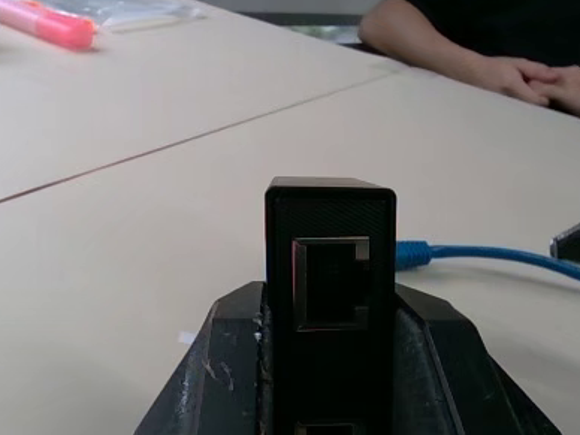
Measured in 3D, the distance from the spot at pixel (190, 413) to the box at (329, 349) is 28 millimeters.
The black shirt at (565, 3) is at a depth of 892 millimeters.
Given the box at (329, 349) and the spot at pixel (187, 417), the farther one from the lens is the box at (329, 349).
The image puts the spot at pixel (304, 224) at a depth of 87 millimeters.
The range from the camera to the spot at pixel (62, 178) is 305 millimeters.
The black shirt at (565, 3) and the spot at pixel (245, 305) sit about 963 millimeters from each other.
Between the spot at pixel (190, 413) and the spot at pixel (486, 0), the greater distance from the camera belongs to the spot at pixel (486, 0).
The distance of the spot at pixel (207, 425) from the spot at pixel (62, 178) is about 270 millimeters.
